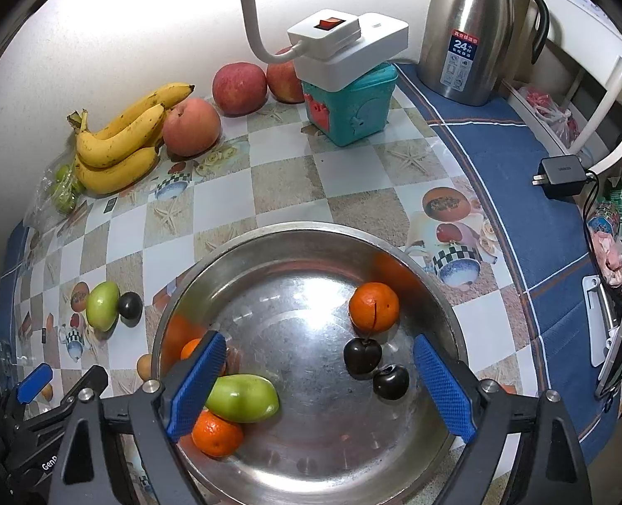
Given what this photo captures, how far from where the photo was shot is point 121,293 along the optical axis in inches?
8.66

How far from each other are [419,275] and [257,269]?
12.5 centimetres

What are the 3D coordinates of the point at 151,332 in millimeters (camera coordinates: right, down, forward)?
(-156, 75, 203)

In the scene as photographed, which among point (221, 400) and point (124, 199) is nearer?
point (221, 400)

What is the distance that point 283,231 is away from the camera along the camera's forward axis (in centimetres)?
19.0

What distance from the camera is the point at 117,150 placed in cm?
23.5

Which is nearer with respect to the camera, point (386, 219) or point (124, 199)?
point (386, 219)

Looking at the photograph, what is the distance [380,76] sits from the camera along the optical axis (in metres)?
0.18

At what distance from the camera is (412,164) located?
0.24 meters

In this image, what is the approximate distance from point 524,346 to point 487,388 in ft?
0.59

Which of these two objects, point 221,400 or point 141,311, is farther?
point 141,311

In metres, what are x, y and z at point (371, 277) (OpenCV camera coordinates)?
(0.047, 0.019, 0.191)

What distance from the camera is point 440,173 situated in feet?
0.77

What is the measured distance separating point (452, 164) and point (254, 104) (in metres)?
0.25

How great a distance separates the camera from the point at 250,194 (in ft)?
0.80

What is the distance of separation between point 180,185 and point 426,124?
305mm

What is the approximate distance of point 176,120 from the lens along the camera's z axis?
0.766 feet

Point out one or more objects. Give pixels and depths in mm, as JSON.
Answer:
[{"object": "orange", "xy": [374, 307], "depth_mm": 165}, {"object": "green fruit", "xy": [246, 397], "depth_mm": 145}, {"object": "steel bowl", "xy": [319, 380], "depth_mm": 178}]
